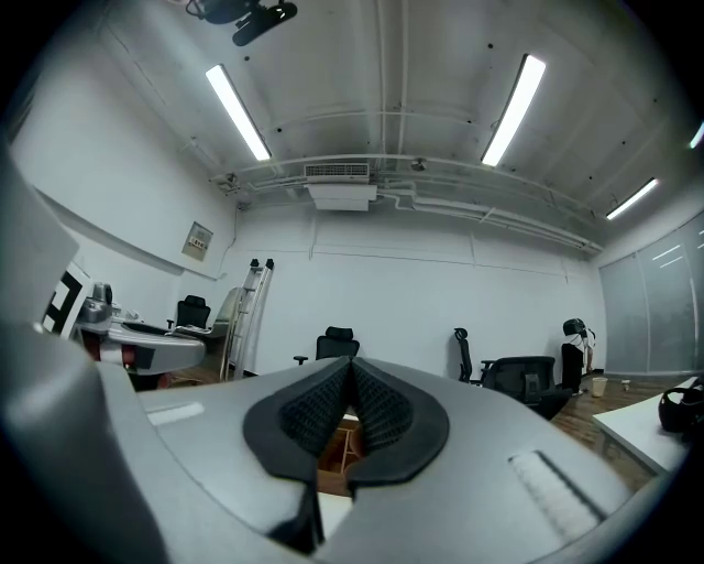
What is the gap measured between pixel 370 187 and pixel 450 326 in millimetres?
7014

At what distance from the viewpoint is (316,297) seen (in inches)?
309.14

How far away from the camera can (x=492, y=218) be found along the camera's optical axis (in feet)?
20.936

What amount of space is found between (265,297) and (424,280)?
26.163 ft

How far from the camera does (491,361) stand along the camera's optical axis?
4.993 metres

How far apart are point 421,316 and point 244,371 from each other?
912.4 cm

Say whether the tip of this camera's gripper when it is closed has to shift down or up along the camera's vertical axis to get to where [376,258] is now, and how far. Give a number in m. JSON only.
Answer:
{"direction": "up", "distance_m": 0.997}

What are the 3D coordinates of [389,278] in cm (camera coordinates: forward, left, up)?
(763.8, -191.7, -2.0)

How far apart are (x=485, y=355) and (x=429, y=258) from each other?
528.0 centimetres

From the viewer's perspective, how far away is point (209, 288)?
835.5 cm

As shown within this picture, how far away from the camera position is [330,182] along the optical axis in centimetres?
690.1

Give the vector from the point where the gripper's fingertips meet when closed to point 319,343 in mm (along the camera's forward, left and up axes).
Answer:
(6306, 1167, -2579)

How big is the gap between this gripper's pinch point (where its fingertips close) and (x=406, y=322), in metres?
7.532

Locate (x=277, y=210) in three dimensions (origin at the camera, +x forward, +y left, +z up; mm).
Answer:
(9800, 4530, 4261)

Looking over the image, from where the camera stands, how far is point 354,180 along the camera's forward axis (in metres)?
6.603

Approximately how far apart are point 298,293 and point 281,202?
19.578ft

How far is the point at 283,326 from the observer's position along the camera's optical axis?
25.077 ft

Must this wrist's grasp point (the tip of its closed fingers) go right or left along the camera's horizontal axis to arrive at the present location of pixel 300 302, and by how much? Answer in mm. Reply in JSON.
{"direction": "left", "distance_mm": 2319}

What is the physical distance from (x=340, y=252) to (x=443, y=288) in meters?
5.284

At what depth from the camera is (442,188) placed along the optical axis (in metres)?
7.486

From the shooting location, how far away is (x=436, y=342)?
6.498 m

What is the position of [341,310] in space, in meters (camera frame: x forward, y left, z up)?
(7.502, 0.329, -1.473)
